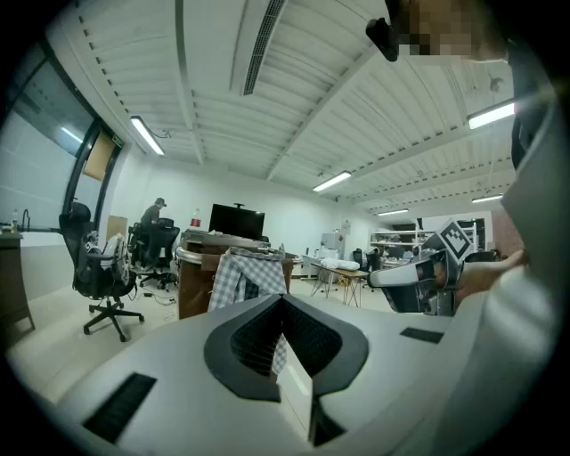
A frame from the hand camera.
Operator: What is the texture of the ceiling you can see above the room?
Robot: The white ceiling has a ribbed, corrugated texture.
Operator: Compare the surface at (405, 222) with the spot near (249, 272): which one is closer to the camera? Reply in plain English.
Robot: Comparing how far the surface at (405, 222) and the spot near (249, 272) are from the camera, the nearer is the spot near (249, 272).
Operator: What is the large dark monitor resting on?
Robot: A desk
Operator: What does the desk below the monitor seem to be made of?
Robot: Brown wood
